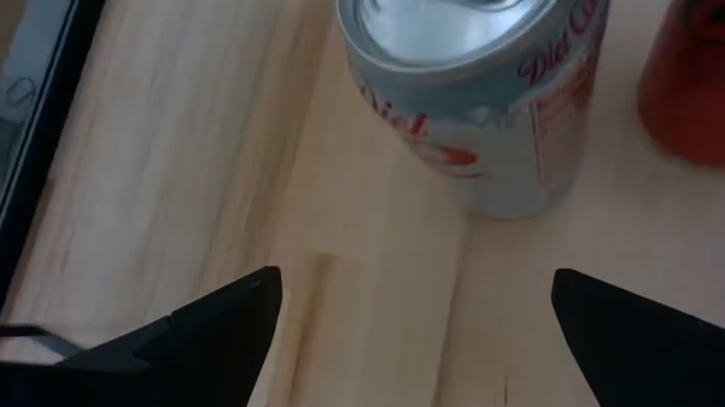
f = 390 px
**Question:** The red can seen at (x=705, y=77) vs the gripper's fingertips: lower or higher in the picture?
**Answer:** The red can seen at (x=705, y=77) is higher in the picture.

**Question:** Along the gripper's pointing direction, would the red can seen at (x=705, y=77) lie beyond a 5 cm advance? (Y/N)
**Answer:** N

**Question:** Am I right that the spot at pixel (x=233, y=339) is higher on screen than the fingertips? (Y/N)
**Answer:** N.

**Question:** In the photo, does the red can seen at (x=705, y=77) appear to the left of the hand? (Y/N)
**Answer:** N

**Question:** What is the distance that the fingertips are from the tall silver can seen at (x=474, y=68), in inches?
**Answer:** Close to 2.3 in.

